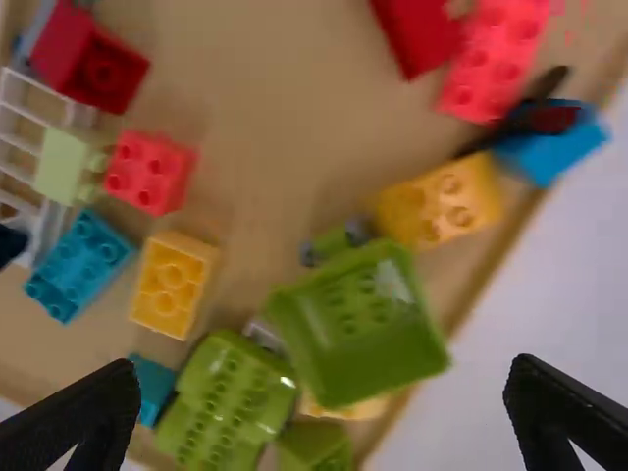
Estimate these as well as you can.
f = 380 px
**Question:** If something were placed exactly halfway between the red block at (83, 63) and the yellow block at (178, 262), would it appear to the right of the red block at (83, 63)?
A) no
B) yes
**Answer:** B)

**Question:** If every pixel's x is replaced by image width minus x, does the yellow block at (178, 262) then sit to the right or left of the pale green block at (73, 156)?
A) right
B) left
**Answer:** B)

**Question:** Moving your eyes downward from the top of the picture, which do you hit first: the yellow block at (178, 262) or the pale green block at (73, 156)?
A) the pale green block
B) the yellow block
**Answer:** A)

